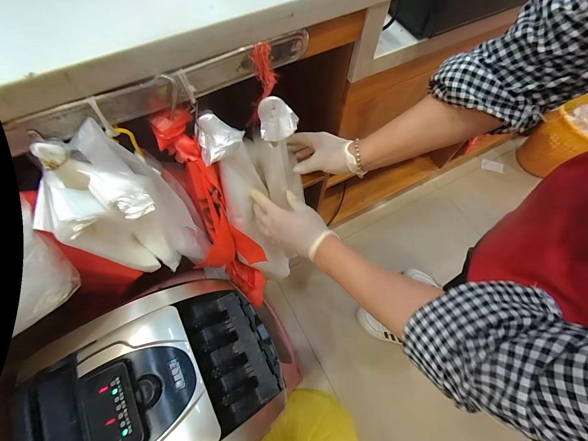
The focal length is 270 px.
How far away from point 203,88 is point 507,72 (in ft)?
1.042

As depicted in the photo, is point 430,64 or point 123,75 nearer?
point 123,75

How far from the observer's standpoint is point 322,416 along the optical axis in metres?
0.809

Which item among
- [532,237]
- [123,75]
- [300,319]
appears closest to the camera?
[123,75]

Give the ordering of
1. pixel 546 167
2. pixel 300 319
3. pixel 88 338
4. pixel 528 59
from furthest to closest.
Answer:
pixel 546 167 > pixel 300 319 > pixel 88 338 > pixel 528 59

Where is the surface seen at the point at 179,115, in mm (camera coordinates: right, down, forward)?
(-124, -114, 292)

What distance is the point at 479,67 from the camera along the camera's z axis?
282 millimetres

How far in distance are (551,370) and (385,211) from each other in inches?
38.41

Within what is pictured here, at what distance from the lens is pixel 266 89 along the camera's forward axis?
327mm

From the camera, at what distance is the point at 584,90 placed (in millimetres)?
255

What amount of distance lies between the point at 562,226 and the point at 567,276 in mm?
80

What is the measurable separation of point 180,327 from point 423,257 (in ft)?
3.053

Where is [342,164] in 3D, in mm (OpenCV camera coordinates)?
(73, -84, 403)

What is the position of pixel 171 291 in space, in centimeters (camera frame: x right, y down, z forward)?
(-18.0, 10.5, 39.7)

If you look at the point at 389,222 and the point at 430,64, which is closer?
the point at 430,64

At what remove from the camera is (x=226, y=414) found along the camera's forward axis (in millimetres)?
376

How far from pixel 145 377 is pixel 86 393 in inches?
2.56

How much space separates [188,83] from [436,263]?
3.363 ft

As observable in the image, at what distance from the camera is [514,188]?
1.085m

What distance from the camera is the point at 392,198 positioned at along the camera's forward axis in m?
1.133

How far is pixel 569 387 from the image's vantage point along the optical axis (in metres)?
0.173

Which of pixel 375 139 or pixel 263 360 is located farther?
pixel 263 360

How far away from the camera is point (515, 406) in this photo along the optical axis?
7.41 inches
